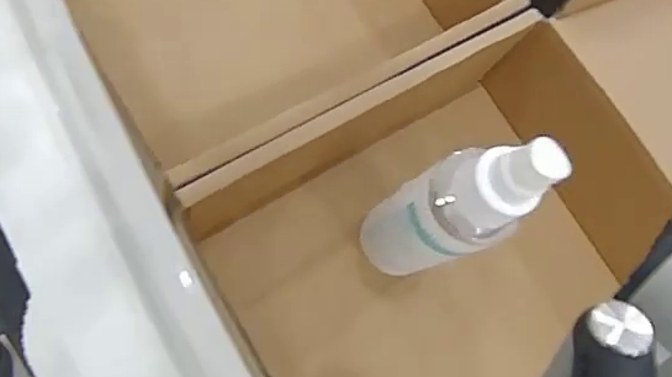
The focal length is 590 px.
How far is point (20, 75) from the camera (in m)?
0.30
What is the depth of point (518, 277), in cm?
32.1
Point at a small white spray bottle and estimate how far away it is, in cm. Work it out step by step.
Pixel: (466, 207)
Opposite edges: (440, 161), (489, 246)
Apparent size = sqrt((489 - 440)^2 + (246 - 161)^2) = 98 px
Actual size ≈ 3.8 cm
Depth = focal length * actual size / apparent size = 590 * 3.8 / 98 = 22.9 cm
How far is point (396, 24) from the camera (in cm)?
35.8
